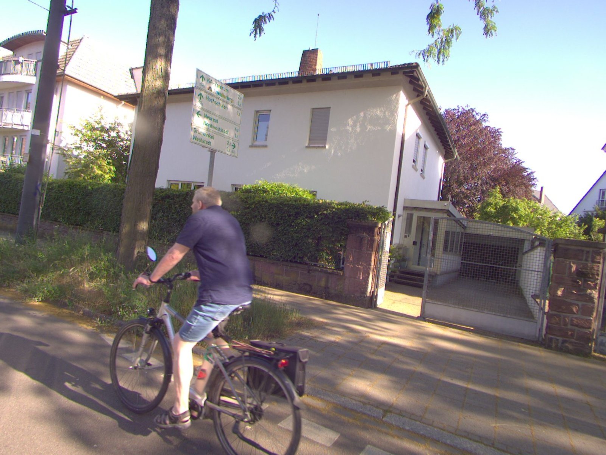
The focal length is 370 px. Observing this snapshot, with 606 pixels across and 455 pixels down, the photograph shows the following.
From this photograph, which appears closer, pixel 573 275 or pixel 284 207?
pixel 573 275

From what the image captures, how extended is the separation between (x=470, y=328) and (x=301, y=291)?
11.7 ft

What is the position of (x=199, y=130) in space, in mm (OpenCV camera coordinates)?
(-1476, -1335, 5386)

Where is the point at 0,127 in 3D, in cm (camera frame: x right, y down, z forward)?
(-1875, -597, 2342)

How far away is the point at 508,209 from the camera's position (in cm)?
2965

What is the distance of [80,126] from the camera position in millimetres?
19789

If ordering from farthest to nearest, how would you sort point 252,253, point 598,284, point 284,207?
point 284,207
point 598,284
point 252,253

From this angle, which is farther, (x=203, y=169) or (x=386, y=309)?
(x=203, y=169)

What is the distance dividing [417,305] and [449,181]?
130 feet

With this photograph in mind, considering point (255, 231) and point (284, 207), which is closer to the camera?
point (255, 231)

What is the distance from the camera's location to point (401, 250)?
14695mm

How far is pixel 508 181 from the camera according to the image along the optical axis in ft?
142

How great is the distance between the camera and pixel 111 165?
19.1 metres

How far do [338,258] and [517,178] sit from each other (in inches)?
1709

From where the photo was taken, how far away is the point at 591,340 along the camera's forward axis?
19.7ft

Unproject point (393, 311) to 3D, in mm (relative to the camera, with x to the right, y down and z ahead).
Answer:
(1948, 1744, 7963)

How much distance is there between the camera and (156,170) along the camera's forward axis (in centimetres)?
662

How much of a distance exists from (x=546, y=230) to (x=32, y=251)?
92.4 feet

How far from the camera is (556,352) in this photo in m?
6.14

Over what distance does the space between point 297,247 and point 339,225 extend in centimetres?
115

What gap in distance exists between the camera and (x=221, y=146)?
18.9ft

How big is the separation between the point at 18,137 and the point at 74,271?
23.0 metres

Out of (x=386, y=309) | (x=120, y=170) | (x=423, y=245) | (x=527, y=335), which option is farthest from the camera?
(x=120, y=170)
